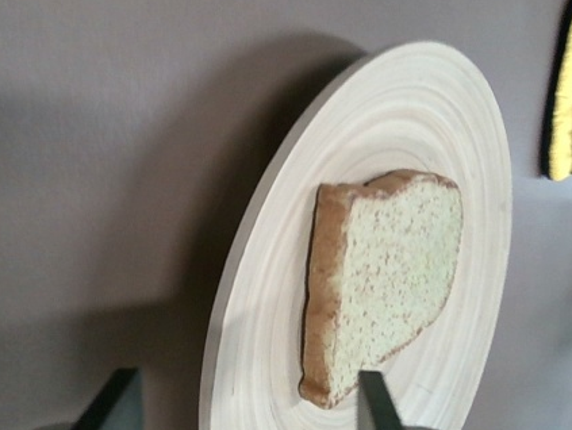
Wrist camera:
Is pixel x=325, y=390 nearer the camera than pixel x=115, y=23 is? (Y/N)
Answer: N
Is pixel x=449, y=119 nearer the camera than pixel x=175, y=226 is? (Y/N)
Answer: N
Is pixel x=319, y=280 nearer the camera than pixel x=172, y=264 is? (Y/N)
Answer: N
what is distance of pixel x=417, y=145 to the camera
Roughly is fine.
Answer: 312 mm
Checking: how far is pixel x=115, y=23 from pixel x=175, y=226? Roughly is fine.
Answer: 82 mm
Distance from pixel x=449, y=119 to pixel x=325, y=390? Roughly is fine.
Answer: 177 mm
